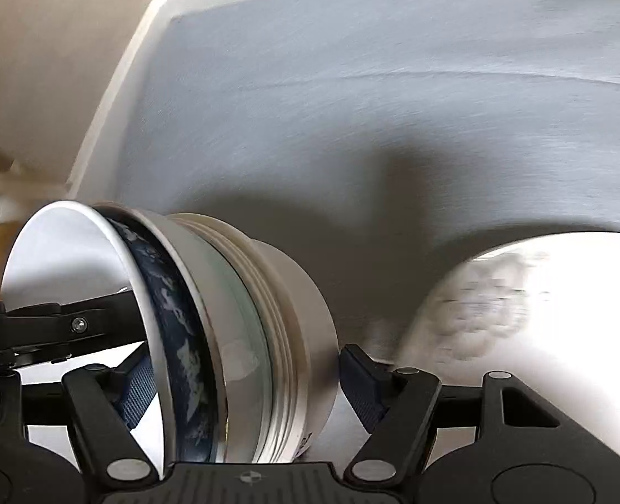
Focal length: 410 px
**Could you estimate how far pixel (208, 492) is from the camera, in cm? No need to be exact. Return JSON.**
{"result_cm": 5}

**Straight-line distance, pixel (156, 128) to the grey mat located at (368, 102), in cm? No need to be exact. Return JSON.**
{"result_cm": 19}

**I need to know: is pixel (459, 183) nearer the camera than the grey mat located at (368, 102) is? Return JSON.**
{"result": true}

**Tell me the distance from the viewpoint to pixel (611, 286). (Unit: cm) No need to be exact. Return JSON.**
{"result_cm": 16}

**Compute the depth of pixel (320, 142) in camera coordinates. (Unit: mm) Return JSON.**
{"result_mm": 278}

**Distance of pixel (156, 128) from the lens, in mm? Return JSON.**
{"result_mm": 346}

